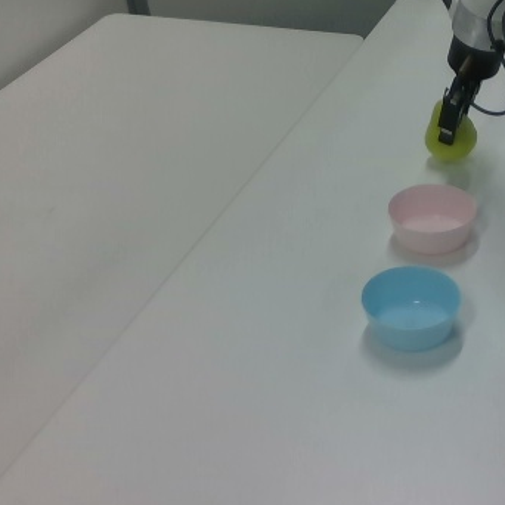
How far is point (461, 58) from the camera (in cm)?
120.7
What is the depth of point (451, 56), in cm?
122.6
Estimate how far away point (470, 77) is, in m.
1.22
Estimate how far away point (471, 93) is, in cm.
125.7
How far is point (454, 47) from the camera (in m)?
1.22
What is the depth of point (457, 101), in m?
1.23
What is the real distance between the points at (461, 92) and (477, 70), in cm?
4.0
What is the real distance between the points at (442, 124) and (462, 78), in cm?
7.5
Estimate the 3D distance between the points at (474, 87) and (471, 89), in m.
0.005
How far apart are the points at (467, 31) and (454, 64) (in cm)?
6.4
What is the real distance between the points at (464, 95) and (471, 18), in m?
0.12
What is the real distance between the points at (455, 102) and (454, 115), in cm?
2.2
